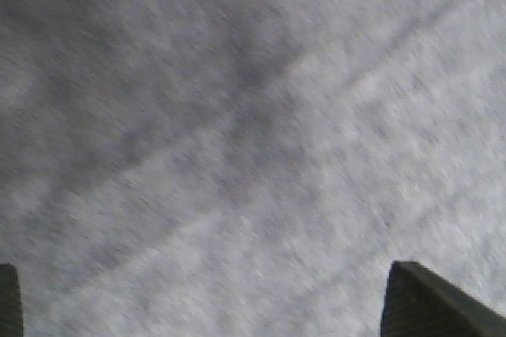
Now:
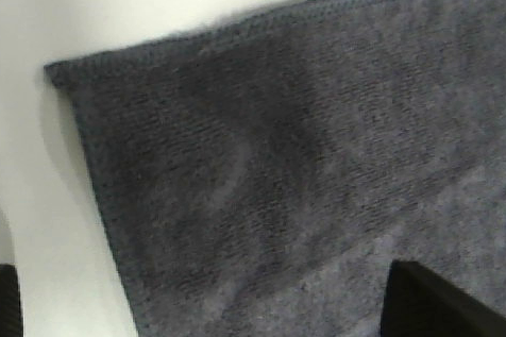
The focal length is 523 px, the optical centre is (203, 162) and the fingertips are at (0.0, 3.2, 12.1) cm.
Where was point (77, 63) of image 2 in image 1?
out of view
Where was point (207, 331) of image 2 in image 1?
[27, 227]
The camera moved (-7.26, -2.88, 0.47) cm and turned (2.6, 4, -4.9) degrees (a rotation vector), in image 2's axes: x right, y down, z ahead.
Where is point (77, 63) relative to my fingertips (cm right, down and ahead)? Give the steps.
In image 1: out of view, so can't triangulate
Estimated depth ≈ 13.2 cm
Right of the camera = (x - centre x) · depth / focal length = (77 - 203) · 13.2 / 523 = -3.2 cm
Down from the camera = (y - centre y) · depth / focal length = (63 - 162) · 13.2 / 523 = -2.5 cm
Offset = (right, down, depth) - fingertips = (-3.2, -2.5, 13.2) - (0.0, 3.2, 12.1) = (-3.2, -5.7, 1.1) cm
Between the fingers? no
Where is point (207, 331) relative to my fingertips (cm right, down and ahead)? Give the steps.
In image 1: (27, 227)
Lens distortion: small
With the camera's turn undone = (27, 227) rotated by (-2.6, -4, 4.9) degrees = (-22, 236)
Shift in x = -22 - 207 = -229 px
Pixels from centre = -22 - 203 = -225 px
Depth = (focal length · move right - pixels from centre · move ahead) / shift = (523 · (-7.26) - (-225) · 0.47) / (-229) = (-3796.98 - (-105.75)) / (-229) = -3691.23 / (-229) = 16.1 cm
Right of the camera = (x - centre x) · depth / focal length = (207 - 203) · 16.1 / 523 = 0.1 cm
Down from the camera = (y - centre y) · depth / focal length = (331 - 162) · 16.1 / 523 = 5.2 cm
Offset = (right, down, depth) - fingertips = (0.1, 5.2, 16.1) - (0.0, 3.2, 12.1) = (0.1, 2.0, 4.0) cm
Between the fingers? no
